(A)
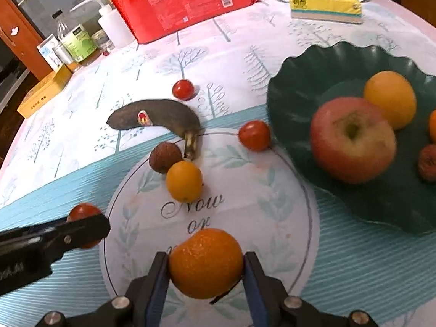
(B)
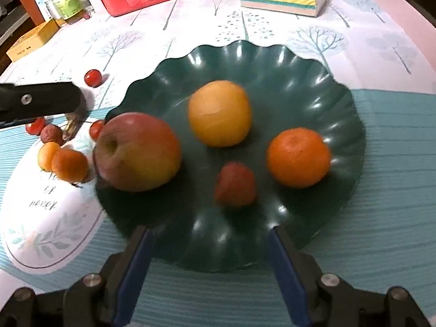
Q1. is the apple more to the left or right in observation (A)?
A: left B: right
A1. B

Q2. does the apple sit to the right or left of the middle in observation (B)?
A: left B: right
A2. A

